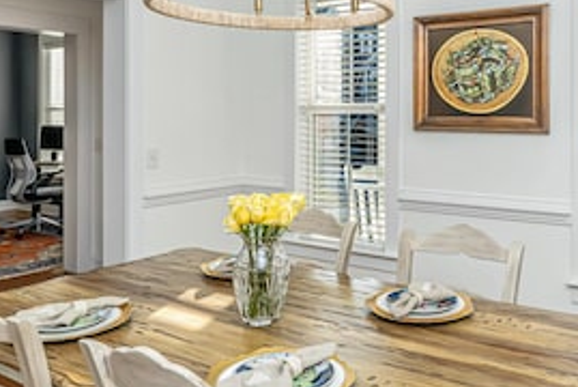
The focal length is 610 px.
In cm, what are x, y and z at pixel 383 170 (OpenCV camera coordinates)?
(58, -14, 357)

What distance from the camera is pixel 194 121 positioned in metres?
3.98

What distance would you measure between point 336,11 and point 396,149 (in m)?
1.02

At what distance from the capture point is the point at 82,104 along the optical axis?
5393mm

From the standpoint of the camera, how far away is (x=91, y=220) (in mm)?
5529

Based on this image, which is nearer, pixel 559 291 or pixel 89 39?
pixel 559 291

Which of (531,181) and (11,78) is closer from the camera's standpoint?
(531,181)

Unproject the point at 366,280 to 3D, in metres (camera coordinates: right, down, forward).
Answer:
(0.31, 0.32, 2.32)

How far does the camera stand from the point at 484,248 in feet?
7.22

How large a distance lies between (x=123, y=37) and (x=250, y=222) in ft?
6.99

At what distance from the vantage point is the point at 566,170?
9.19 ft

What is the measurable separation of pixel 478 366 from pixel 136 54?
9.03ft

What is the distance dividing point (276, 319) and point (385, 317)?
0.33 m

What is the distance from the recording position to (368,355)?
64.7 inches

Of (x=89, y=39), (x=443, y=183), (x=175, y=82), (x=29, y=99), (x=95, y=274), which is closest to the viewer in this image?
(x=95, y=274)

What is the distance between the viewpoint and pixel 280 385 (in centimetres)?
139

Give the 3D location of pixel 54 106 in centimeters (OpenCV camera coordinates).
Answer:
(-328, -130, 923)

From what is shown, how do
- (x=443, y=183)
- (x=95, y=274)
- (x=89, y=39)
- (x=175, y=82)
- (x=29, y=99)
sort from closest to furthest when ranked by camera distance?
(x=95, y=274)
(x=443, y=183)
(x=175, y=82)
(x=89, y=39)
(x=29, y=99)

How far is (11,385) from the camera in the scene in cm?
325

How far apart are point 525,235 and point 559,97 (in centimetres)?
71

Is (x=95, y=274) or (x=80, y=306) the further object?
(x=95, y=274)

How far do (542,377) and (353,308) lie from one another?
71 cm

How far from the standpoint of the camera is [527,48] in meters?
2.82
